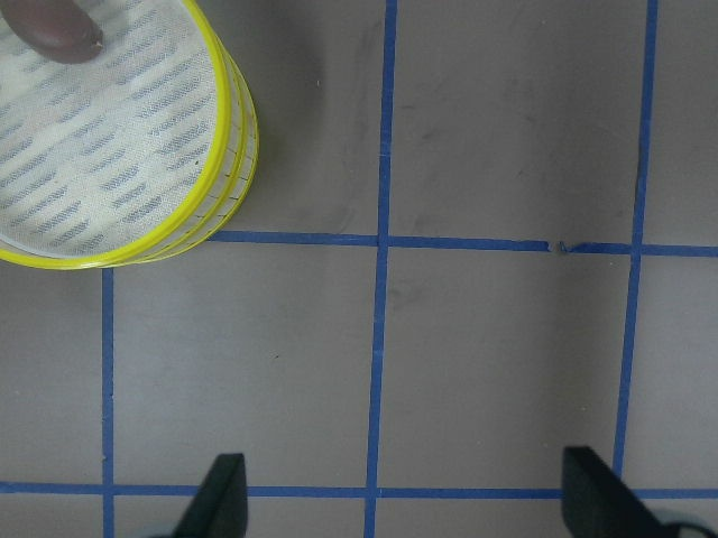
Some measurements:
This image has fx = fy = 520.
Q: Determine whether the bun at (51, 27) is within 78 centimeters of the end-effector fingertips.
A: yes
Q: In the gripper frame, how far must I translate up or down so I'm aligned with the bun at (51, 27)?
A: up by 19.6 centimeters
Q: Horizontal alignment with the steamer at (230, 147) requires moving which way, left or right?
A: left
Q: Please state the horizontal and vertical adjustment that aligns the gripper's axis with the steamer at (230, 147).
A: left by 10.4 centimeters / up by 12.4 centimeters
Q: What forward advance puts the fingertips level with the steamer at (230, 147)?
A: 21.2 centimeters
